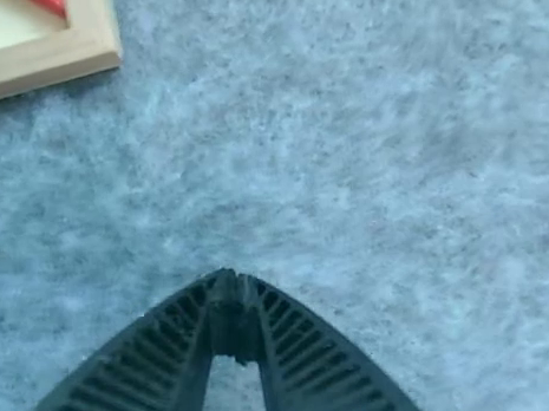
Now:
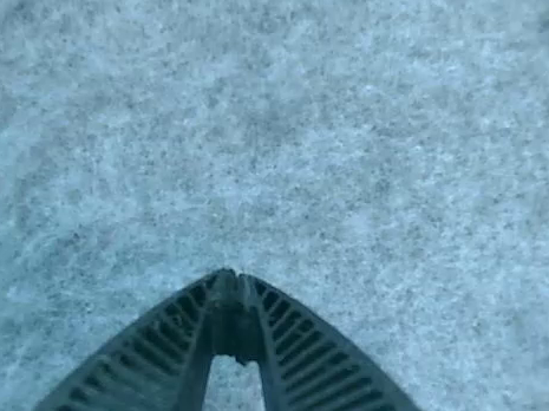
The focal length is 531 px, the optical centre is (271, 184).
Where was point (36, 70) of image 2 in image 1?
[232, 33]
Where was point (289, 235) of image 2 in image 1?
[444, 263]
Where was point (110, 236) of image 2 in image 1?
[267, 215]
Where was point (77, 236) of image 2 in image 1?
[235, 206]
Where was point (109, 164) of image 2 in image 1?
[282, 144]
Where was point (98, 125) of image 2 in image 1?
[280, 103]
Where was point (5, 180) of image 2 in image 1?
[179, 132]
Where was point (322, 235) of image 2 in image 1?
[477, 272]
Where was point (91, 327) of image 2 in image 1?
hidden
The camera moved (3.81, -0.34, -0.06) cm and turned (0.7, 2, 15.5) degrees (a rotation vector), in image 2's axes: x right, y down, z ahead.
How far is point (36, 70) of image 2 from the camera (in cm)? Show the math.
In image 1: (232, 33)
Lens distortion: small
With the camera's turn undone = (232, 33) rotated by (-0.7, -2, -15.5) degrees = (176, 58)
Parallax in x = 176 - 36 = 140 px
Pixels from centre = 176 - 271 = -95 px
Depth = (focal length · move right - pixels from centre · move ahead) / parallax = (531 · 3.81 - (-95) · (-0.06)) / 140 = (2023.11 - 5.7) / 140 = 2017.41 / 140 = 14.4 cm
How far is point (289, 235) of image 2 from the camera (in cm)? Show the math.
In image 1: (444, 263)
Lens distortion: small
With the camera's turn undone = (444, 263) rotated by (-0.7, -2, -15.5) degrees = (440, 222)
Parallax in x = 440 - 289 = 151 px
Pixels from centre = 440 - 271 = 169 px
Depth = (focal length · move right - pixels from centre · move ahead) / parallax = (531 · 3.81 - 169 · (-0.06)) / 151 = (2023.11 - (-10.14)) / 151 = 2033.25 / 151 = 13.5 cm
